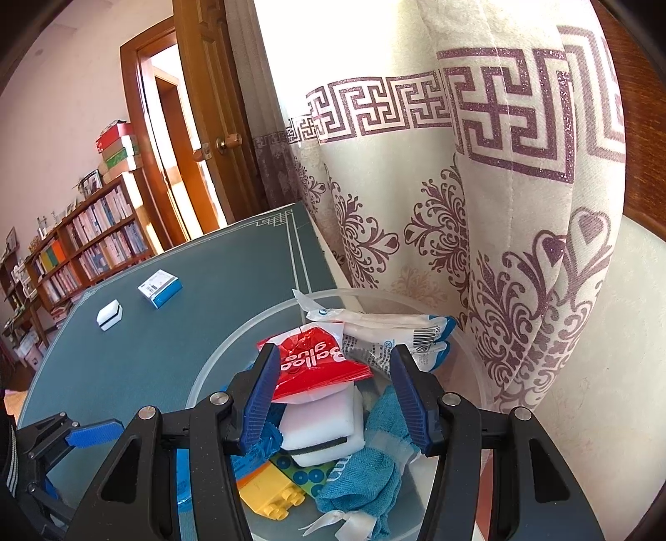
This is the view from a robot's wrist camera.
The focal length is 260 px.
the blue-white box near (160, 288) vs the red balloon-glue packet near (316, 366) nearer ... The red balloon-glue packet.
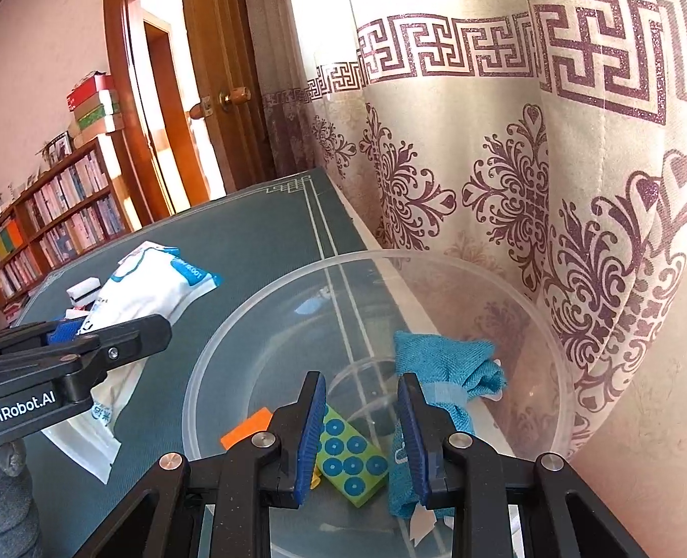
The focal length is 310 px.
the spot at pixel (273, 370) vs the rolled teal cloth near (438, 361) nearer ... The rolled teal cloth near (438, 361).
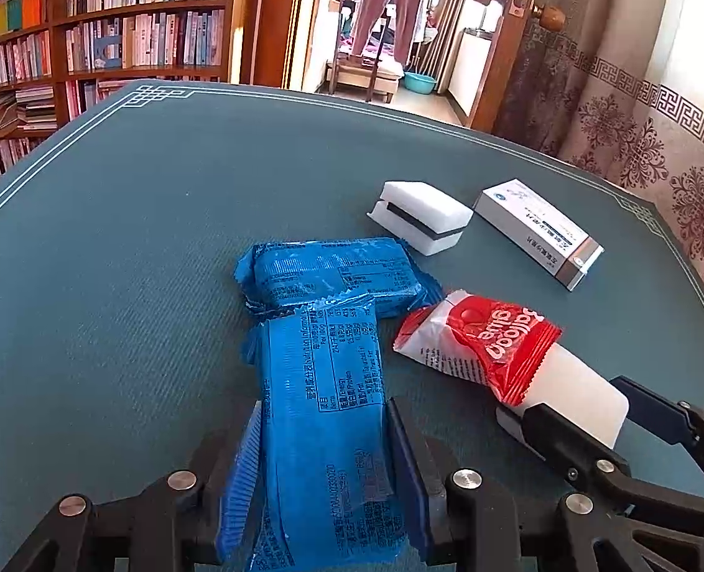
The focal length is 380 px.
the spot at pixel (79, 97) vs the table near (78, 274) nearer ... The table near (78, 274).
